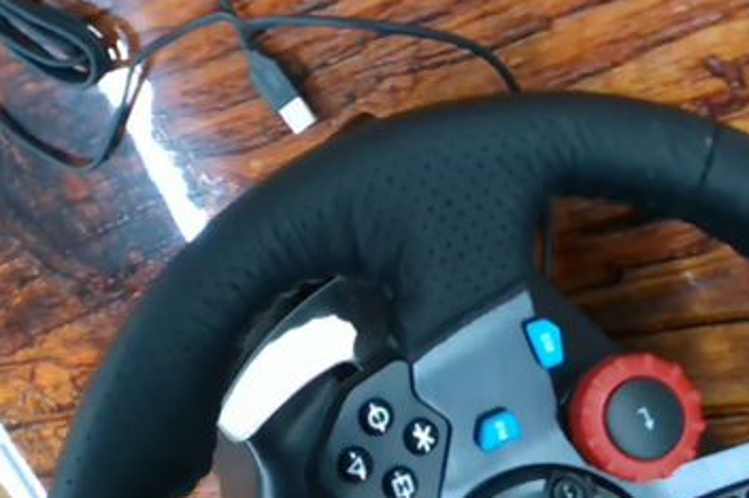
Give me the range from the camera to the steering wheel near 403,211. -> 25.4 centimetres.
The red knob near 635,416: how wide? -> 3.6 centimetres.
